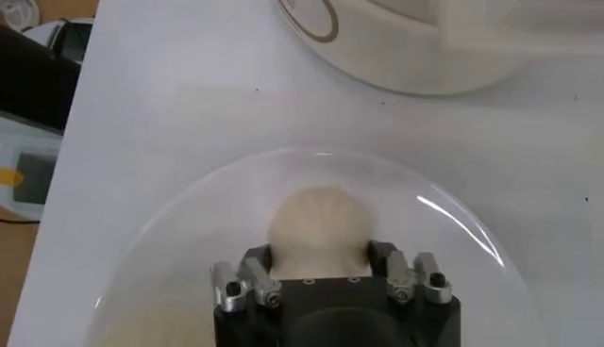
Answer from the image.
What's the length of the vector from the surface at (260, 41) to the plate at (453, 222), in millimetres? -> Somewhere around 228 mm.
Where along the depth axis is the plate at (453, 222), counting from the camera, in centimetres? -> About 24.0 cm.
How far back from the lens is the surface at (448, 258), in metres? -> I'd estimate 0.239 m.
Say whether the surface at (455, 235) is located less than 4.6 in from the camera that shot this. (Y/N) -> N.
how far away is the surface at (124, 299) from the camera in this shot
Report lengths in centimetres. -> 21.6 cm, roughly.
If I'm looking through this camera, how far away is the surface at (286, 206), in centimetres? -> 23.9 cm.
